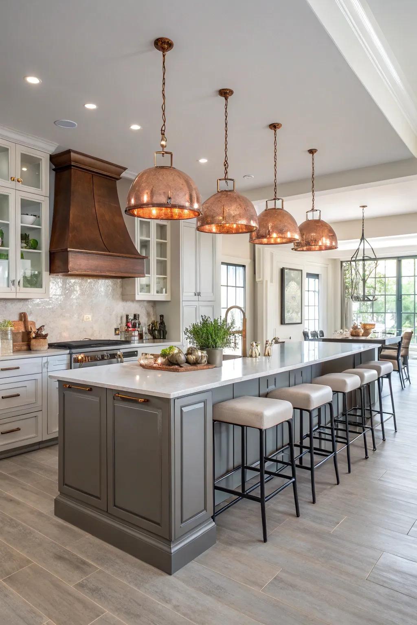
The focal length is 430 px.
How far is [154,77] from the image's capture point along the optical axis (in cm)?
313

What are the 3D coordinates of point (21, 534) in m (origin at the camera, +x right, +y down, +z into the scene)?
(-1.12, 1.34, 2.61)

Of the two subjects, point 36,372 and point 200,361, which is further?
point 36,372

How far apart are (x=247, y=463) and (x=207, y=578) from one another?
1.10 metres

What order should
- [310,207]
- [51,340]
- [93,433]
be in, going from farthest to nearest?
[310,207] > [51,340] > [93,433]

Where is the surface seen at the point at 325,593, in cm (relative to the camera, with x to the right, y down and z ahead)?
(56, 133, 205)

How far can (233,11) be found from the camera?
2.45m

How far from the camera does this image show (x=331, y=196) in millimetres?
6988

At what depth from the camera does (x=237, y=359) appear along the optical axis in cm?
358

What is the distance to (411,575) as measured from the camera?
2.20 meters

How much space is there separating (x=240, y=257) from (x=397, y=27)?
5413mm

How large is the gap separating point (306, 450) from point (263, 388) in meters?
1.13

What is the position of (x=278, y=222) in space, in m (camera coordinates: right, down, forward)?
(0.57, -0.73, 3.55)

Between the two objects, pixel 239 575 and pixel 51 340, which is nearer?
pixel 239 575

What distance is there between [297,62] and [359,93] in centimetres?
67

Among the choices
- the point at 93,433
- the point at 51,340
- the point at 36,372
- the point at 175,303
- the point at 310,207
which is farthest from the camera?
the point at 310,207

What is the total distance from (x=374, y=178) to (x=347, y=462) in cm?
326

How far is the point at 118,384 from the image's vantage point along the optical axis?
96.3 inches

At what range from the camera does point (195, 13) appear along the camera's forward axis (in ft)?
8.07

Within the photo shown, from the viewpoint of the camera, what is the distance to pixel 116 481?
2.52 meters

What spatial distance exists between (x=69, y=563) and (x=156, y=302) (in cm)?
417

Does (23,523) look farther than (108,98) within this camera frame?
No

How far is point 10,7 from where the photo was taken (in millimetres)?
2395
